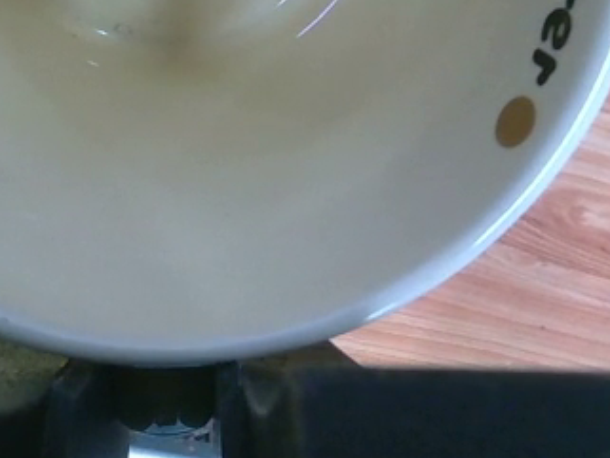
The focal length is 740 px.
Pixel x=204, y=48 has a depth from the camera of 15.2 centimeters.
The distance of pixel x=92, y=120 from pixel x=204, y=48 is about 4.2 centimeters.
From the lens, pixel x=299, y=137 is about 11.1 centimeters away.
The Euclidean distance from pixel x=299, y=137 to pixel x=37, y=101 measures 4.2 centimeters.
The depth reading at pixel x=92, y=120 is 11.8 centimeters.
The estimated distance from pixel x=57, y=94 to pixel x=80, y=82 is 1.0 centimeters.
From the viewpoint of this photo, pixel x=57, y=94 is 11.9 centimeters away.
